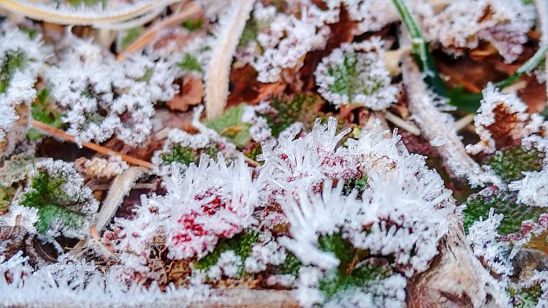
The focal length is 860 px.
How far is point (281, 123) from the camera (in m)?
0.146
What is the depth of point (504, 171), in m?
0.140
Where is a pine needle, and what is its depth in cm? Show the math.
Location: (90, 144)
Edge pixels: (32, 124), (151, 168)
Size in pixels = √((151 - 32)² + (168 - 124)²) = 127 px
True size ≈ 2.1 cm
Depth = focal length · true size / size in pixels = 860 · 2.1 / 127 = 14.2 cm
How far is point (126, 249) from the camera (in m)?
0.127
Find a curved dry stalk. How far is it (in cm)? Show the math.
Location: (440, 129)
Edge pixels: (401, 66), (478, 185)
Size in pixels = √((478 - 401)² + (185 - 66)²) = 142 px
True size ≈ 2.4 cm
Depth = focal length · true size / size in pixels = 860 · 2.4 / 142 = 14.5 cm
